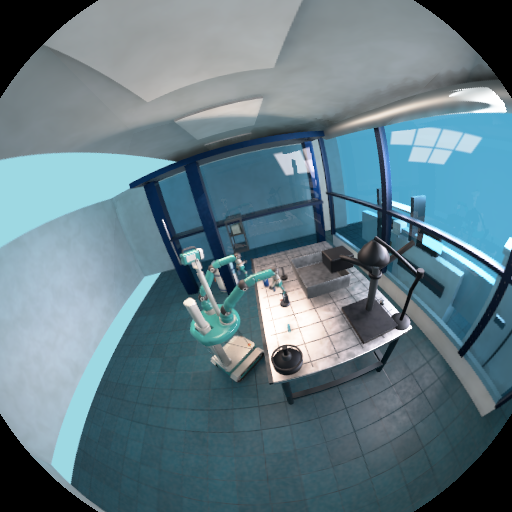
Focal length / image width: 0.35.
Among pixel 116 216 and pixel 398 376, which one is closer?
pixel 398 376

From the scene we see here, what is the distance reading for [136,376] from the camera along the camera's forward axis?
200.5 centimetres

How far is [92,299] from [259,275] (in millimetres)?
4258

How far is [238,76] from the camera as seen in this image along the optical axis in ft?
2.303

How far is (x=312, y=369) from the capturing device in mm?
1081

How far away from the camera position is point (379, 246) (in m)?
1.060

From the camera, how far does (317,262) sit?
2.298 metres

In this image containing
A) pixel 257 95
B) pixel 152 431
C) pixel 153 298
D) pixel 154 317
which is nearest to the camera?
pixel 257 95

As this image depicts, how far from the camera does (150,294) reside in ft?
14.077

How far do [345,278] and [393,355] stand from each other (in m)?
1.272

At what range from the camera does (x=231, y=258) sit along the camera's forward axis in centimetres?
181.4

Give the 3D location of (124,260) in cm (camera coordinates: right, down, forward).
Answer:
(-404.8, 13.9, 456.2)

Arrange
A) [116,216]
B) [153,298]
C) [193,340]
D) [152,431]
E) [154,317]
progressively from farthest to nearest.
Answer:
[116,216], [153,298], [154,317], [193,340], [152,431]

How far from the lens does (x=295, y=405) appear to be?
1447mm

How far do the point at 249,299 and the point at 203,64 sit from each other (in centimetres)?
332.2

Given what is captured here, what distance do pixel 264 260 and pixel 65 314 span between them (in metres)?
4.180

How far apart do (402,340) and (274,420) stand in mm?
1864

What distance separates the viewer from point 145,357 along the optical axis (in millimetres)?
2374

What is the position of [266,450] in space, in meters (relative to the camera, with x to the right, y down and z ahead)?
(0.102, 1.895, 1.027)

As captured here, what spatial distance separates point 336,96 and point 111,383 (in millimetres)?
4935

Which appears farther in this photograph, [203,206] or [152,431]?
[203,206]

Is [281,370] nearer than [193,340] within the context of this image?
Yes

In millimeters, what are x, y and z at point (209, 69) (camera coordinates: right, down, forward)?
(-235, -941, 543)
